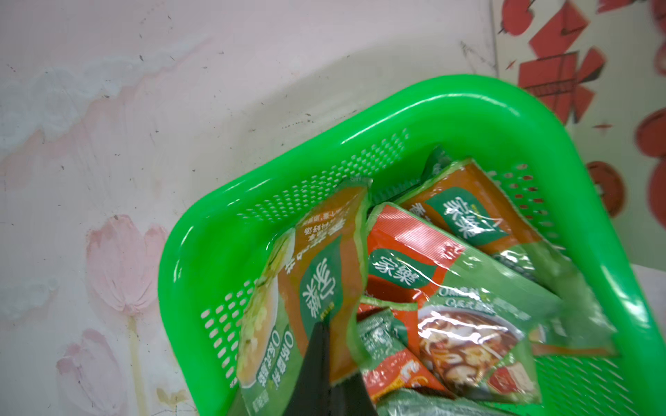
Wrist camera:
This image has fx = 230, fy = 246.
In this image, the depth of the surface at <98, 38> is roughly 26.0 centimeters.
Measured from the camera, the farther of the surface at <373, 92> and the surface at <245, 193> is the surface at <373, 92>.
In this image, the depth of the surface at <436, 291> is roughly 16.3 centimeters.
